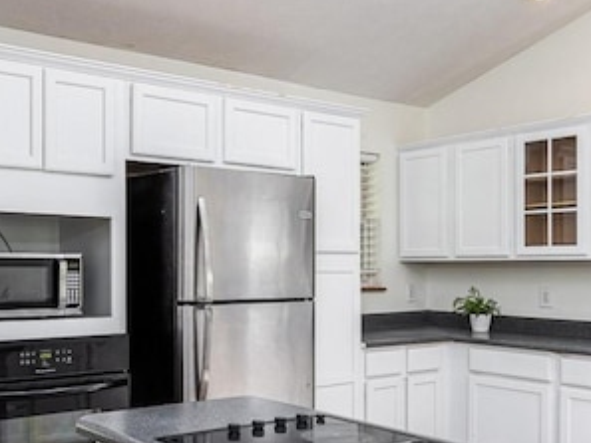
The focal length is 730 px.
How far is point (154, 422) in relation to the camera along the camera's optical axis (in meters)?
1.83

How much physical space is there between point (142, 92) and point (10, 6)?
76cm

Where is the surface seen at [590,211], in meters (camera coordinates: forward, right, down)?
(4.45, 1.64, -0.04)

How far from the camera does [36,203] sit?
9.32 ft

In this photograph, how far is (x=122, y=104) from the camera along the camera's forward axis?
10.3ft

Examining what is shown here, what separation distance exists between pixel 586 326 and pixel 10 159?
356 centimetres

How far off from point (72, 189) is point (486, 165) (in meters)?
2.88

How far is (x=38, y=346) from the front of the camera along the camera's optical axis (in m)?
2.77

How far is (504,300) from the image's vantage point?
5.12 meters

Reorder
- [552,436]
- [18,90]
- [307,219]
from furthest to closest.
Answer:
[552,436], [307,219], [18,90]

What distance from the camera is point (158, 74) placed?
10.6 feet

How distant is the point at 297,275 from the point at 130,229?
2.70 feet

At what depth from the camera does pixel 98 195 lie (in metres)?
3.03

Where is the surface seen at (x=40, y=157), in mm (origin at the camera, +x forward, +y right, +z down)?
(2842, -1027, -259)

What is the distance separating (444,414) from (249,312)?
198cm

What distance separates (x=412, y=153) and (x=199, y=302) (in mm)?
2653

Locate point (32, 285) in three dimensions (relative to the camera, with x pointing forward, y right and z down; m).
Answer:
(2.85, -1.07, 0.26)

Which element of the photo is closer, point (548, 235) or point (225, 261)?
point (225, 261)

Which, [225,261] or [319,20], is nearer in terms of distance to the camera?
[225,261]

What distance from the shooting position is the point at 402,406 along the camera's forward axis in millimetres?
4427

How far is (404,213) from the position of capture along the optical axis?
531 cm

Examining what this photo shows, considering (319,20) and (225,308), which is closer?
(225,308)

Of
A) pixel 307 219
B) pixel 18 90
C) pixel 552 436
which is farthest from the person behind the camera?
pixel 552 436
